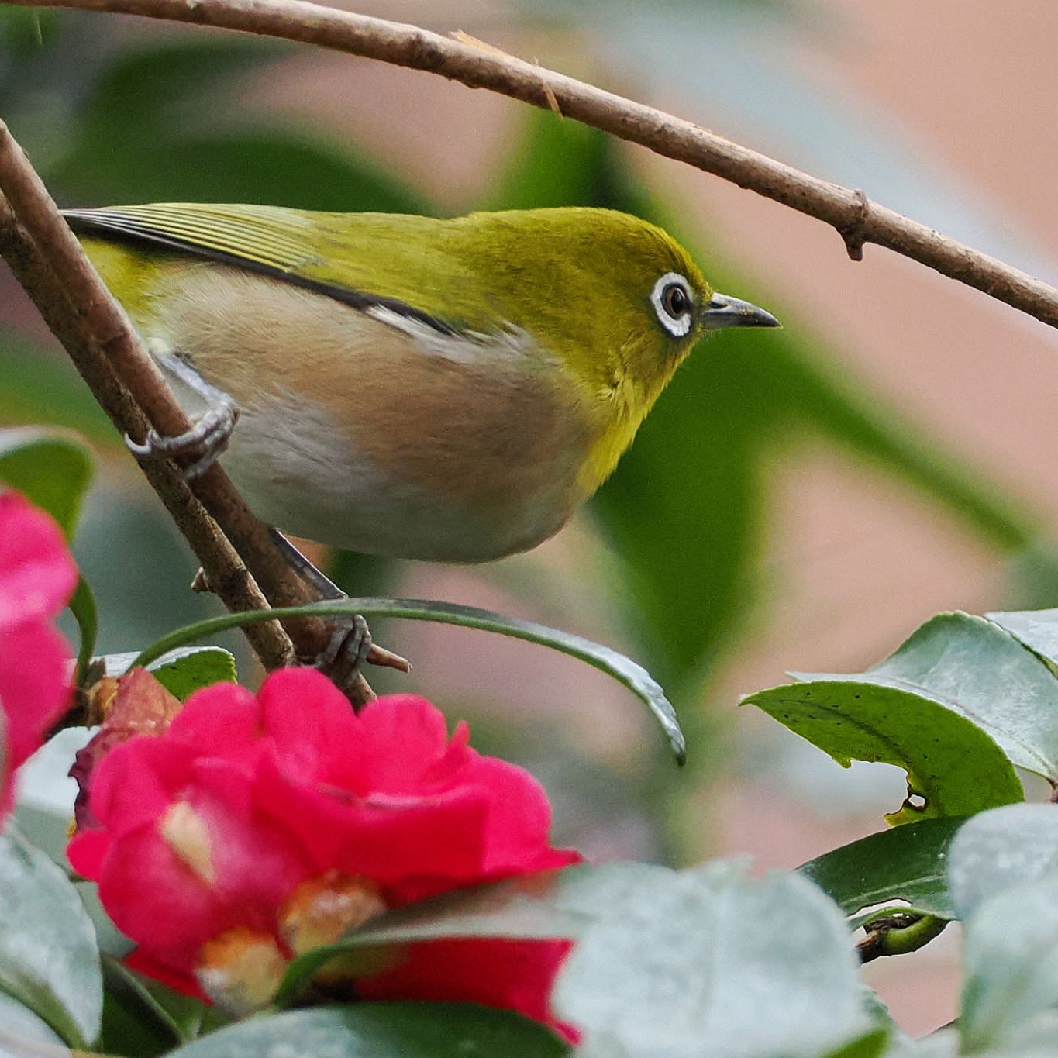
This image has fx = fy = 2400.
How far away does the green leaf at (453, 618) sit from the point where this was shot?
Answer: 30.0 centimeters from the camera.
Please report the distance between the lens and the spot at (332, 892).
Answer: 28.0 centimeters from the camera.
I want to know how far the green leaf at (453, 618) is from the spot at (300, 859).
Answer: Approximately 3.8 centimeters.
